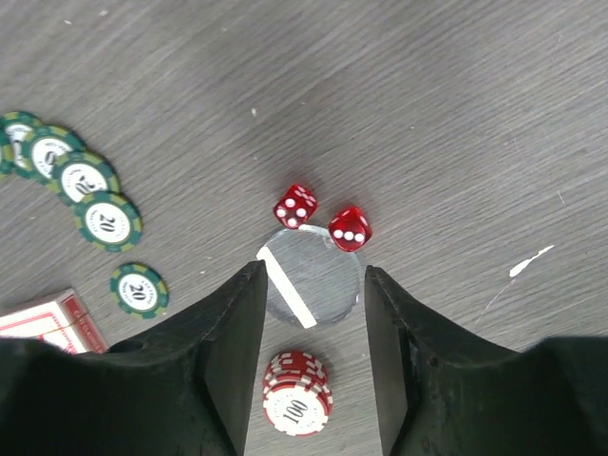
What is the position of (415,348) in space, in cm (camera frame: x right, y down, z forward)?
(2.1, 2.2, 7.5)

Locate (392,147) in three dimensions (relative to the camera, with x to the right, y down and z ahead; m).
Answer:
(0.045, -0.041, 0.207)

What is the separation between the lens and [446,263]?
22.3 centimetres

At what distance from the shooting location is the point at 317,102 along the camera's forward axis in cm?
20.7

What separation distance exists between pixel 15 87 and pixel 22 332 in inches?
6.16

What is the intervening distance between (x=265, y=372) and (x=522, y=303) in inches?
6.23

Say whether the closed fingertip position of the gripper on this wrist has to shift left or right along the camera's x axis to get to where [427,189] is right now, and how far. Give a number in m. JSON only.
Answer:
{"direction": "right", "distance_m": 0.061}

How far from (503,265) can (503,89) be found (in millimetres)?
91

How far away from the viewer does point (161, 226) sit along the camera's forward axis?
0.823 ft

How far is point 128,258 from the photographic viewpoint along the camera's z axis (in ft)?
0.87

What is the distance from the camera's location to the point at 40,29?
0.732 feet

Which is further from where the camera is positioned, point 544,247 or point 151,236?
point 151,236

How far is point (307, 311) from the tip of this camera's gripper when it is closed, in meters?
0.10

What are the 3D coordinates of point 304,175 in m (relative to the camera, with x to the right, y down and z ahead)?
(0.000, -0.028, 0.222)

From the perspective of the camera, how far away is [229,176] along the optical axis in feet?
0.76

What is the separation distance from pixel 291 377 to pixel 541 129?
0.619ft

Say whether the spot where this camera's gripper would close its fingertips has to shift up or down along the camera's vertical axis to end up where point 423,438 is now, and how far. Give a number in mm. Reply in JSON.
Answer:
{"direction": "down", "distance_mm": 16}

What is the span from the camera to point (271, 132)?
21.7 cm

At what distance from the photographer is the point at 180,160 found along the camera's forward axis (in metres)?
0.23

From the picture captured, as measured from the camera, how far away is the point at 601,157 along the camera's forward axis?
189 mm

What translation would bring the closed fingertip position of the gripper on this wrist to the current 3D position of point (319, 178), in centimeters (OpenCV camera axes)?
(0.5, -4.4, 7.1)

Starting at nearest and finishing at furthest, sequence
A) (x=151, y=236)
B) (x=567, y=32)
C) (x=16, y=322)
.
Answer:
1. (x=567, y=32)
2. (x=151, y=236)
3. (x=16, y=322)

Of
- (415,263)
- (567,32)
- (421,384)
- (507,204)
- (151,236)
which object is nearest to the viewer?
(421,384)

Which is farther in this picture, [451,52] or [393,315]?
[451,52]

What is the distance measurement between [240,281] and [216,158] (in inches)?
4.75

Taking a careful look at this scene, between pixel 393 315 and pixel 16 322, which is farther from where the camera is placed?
pixel 16 322

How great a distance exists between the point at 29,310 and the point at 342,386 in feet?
0.69
